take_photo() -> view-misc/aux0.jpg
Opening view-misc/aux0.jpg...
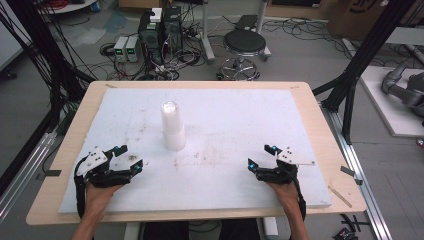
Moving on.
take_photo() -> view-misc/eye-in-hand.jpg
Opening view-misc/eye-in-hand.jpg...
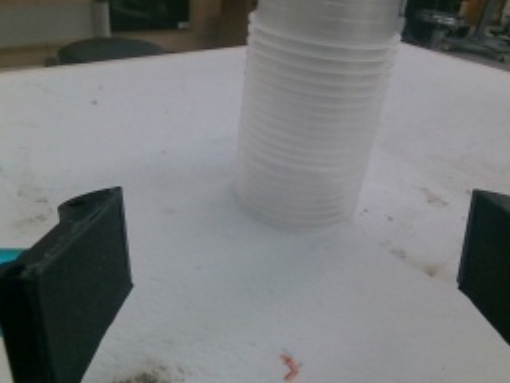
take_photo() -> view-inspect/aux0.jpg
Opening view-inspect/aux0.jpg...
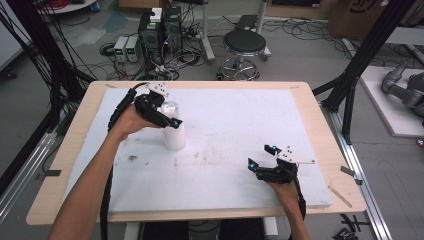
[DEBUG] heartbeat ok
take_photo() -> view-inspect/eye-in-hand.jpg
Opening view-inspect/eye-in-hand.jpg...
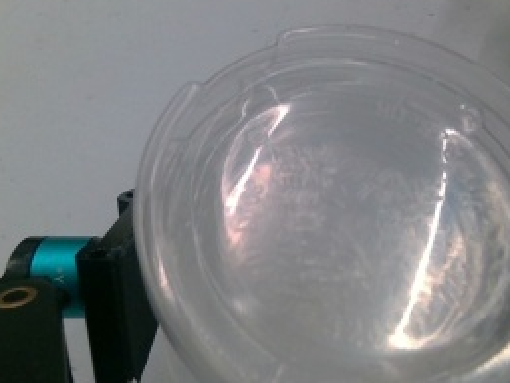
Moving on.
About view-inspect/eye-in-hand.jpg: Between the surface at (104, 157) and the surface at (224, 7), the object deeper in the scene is the surface at (224, 7).
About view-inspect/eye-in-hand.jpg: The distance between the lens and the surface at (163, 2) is 0.326m.
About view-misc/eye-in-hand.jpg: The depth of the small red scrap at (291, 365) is 0.151m.
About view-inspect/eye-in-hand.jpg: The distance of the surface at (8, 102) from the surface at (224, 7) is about 0.165m.
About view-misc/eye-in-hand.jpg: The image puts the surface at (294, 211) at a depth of 0.218m.
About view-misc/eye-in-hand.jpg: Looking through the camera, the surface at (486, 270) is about 0.095m away.
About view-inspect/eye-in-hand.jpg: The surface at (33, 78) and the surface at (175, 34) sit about 0.101m from each other.
